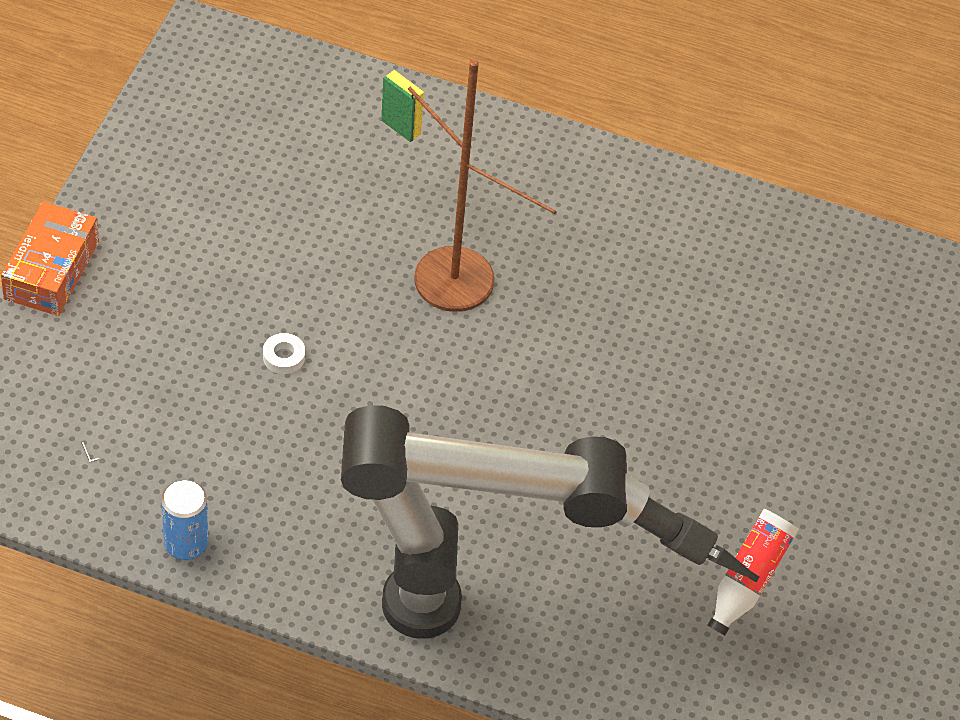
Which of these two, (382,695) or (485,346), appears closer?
(485,346)

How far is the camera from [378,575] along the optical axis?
4158mm

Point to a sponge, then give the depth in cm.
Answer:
(401, 106), 429.1 cm

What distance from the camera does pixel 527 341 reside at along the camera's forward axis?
443.5 centimetres

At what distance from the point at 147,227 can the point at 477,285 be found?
543 mm

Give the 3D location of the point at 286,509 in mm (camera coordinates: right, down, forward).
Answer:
(-291, 225, 4217)

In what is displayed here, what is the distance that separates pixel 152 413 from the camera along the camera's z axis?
430.6cm

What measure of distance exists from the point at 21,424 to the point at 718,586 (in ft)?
3.594

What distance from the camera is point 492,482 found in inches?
152.02

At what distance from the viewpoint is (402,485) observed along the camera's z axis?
3.793 meters

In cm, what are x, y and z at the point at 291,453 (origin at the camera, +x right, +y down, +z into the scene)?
(-28.8, 14.3, 427.8)

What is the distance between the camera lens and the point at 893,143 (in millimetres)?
6002

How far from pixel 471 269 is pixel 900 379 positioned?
70.4 cm

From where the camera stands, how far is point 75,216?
4445 millimetres

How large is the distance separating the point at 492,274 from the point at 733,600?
2.508 feet

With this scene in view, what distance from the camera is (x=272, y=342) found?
437.8cm

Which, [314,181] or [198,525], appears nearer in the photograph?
[198,525]

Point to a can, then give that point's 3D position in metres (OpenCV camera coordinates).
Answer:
(185, 519), at (-0.427, 0.231, 4.061)

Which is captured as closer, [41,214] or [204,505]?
[204,505]
